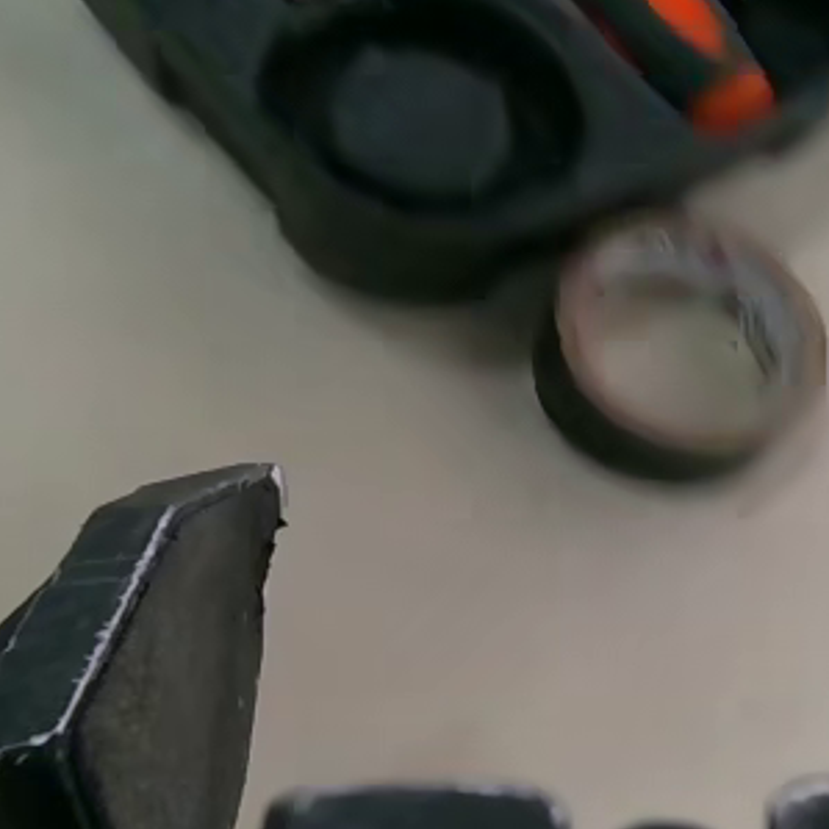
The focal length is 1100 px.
How wide is the tape measure from the gripper's point of view, in millimetres? Tell me briefly.

52 mm

